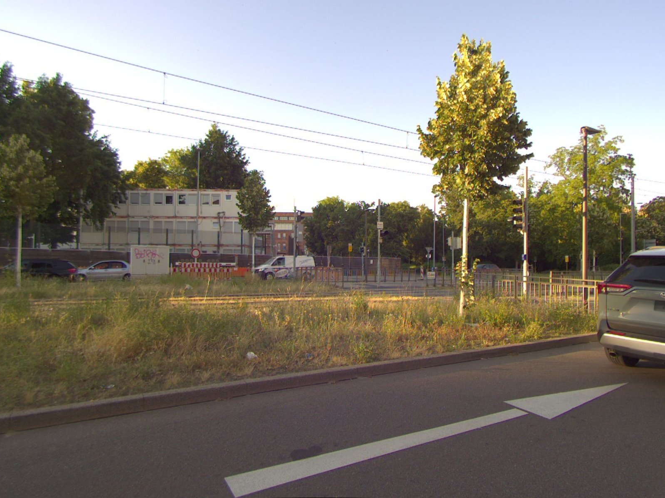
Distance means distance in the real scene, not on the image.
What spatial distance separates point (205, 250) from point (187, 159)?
21.2 metres

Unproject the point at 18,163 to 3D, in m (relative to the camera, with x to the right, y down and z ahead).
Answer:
(-12.36, -3.25, 15.82)

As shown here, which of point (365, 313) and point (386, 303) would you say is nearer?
point (365, 313)

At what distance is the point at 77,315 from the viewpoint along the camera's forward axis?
24.9ft

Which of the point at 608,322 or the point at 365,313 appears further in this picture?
the point at 365,313

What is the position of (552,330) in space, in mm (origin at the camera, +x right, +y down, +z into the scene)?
(4030, 1442, 7596)

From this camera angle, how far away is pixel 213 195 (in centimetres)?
4859

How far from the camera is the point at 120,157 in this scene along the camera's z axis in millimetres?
35929

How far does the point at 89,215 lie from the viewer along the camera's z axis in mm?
34801

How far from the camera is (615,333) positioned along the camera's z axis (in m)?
5.15

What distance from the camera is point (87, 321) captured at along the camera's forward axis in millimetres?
6944

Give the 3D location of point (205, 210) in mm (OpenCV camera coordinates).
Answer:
(-13340, -3875, 42709)

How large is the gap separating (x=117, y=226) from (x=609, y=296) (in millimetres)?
45188

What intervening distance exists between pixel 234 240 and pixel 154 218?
28.3ft

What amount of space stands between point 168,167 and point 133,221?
2845 centimetres

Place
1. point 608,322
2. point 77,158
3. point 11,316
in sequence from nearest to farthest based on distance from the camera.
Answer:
point 608,322 → point 11,316 → point 77,158

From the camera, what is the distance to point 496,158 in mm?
9156

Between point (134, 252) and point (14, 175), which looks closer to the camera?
point (14, 175)

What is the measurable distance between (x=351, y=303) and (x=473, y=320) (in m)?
2.67

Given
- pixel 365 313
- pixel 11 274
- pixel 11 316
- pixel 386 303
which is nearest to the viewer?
pixel 11 316

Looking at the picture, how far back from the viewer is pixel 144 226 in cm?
4228

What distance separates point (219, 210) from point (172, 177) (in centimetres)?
3118

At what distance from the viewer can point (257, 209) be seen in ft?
69.7
